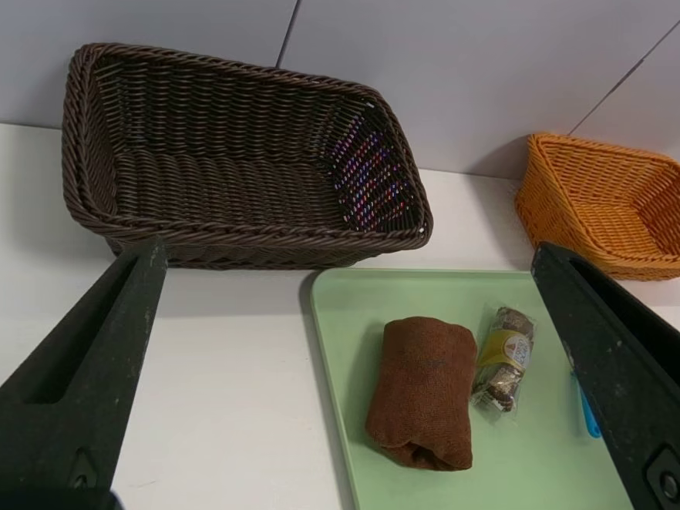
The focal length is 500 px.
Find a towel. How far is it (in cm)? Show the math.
Position in the image: (422, 390)
Endpoints: (418, 450), (425, 317)
Span in the image = √((425 − 418)² + (450 − 317)²) = 133 px
Physical span ≈ 11.1 cm
Distance from the camera = focal length × physical span ÷ span in the image = 500 × 11.1 ÷ 133 = 41.7 cm
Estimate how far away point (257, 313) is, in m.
0.445
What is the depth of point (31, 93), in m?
0.451
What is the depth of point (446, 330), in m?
0.425
